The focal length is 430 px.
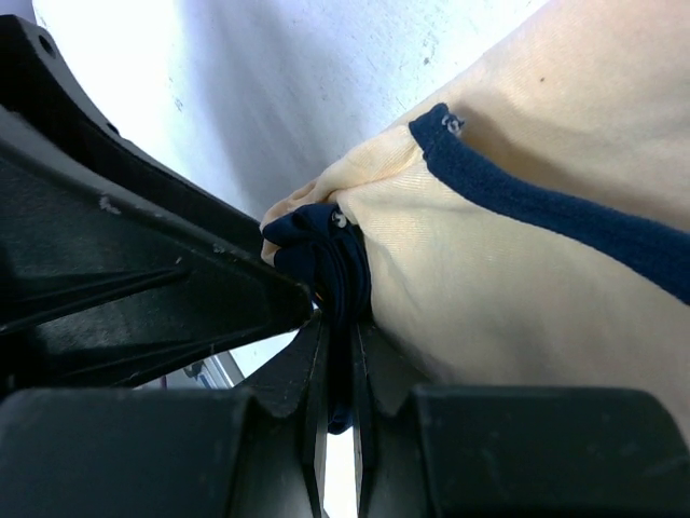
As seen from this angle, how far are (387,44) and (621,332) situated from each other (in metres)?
0.081

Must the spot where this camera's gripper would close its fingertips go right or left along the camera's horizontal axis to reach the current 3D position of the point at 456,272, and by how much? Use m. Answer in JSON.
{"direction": "right", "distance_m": 0.031}

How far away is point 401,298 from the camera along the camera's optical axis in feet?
0.391

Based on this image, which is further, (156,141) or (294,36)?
(156,141)

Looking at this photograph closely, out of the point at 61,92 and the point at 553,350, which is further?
the point at 61,92

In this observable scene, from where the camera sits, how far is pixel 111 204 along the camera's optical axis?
99mm

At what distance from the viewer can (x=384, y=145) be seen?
0.330 ft

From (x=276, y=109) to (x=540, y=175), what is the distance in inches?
3.75

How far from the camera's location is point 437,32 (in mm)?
91

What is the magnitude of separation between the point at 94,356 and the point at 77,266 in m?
0.024

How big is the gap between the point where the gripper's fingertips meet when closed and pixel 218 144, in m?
0.098

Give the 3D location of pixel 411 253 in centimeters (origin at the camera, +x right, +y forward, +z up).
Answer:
(1.8, 11.1, 0.1)

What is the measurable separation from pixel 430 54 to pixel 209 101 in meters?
0.121

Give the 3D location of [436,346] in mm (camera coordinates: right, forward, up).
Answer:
(26, 117, -25)

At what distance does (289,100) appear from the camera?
13.9 centimetres

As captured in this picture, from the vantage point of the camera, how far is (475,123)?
0.291 feet

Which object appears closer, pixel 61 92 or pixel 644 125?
pixel 644 125

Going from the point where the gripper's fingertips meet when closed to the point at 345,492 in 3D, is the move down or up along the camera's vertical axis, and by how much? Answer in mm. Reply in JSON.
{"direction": "down", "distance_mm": 103}

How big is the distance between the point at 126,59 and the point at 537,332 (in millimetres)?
269

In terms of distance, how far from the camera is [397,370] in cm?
8.8

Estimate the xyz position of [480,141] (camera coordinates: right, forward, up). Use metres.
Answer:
(0.029, 0.089, 0.024)

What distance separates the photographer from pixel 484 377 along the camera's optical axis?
0.109m

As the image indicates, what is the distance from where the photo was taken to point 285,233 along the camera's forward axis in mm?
130

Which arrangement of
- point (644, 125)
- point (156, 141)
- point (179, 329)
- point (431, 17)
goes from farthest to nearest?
point (156, 141), point (179, 329), point (431, 17), point (644, 125)

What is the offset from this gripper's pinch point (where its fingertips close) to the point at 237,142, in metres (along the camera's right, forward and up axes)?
(-0.041, 0.028, 0.067)

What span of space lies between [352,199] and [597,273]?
0.061m

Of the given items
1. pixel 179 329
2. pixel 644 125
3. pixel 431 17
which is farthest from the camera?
pixel 179 329
